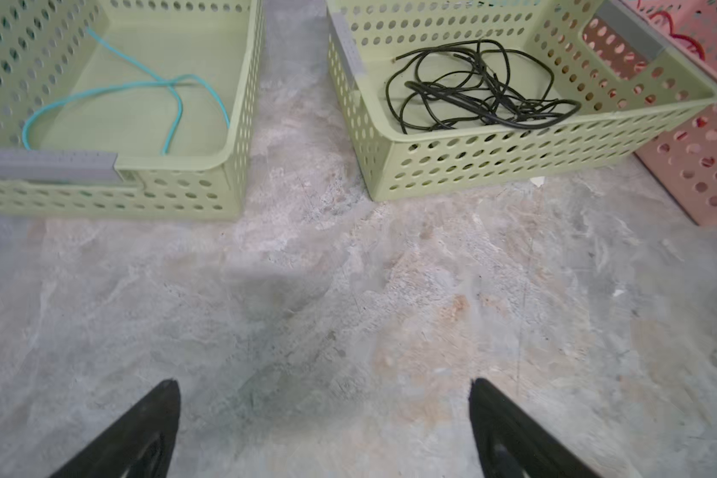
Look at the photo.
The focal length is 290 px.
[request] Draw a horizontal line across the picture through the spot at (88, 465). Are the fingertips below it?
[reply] No
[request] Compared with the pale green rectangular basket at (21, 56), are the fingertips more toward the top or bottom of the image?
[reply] Bottom
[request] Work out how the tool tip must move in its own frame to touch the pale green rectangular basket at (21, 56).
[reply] Left: 26.1 cm, up: 10.0 cm, forward: 22.3 cm
